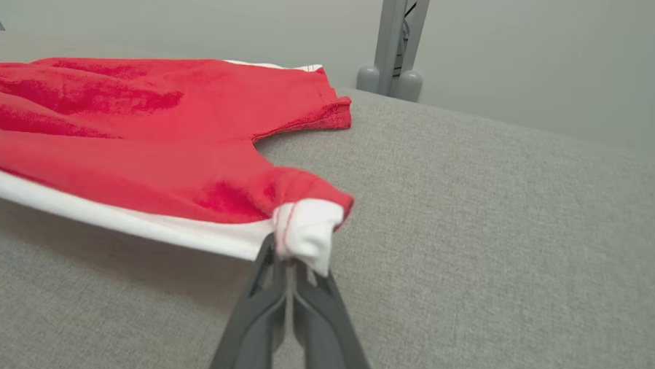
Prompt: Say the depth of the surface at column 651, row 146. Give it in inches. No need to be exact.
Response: 23 in

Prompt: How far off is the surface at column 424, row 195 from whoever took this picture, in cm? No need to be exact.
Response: 27 cm

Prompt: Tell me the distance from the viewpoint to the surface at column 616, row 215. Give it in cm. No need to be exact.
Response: 28 cm

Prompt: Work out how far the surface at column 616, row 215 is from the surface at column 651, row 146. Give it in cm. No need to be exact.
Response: 43 cm

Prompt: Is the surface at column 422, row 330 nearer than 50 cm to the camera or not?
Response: yes

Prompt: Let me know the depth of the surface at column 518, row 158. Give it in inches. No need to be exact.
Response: 13 in

